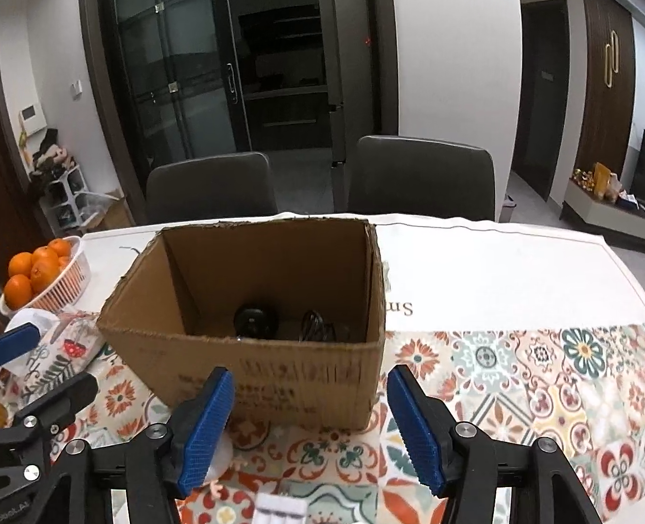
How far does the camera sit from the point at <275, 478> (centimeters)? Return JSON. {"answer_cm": 22.5}
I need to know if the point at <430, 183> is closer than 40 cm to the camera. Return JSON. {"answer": false}
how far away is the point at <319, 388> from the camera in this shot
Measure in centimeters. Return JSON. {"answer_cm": 20.1}
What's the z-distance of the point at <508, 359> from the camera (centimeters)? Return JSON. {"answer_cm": 30.8}
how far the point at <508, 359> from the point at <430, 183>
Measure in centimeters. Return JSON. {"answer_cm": 50.4}
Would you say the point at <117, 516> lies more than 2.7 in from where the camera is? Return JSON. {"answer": true}
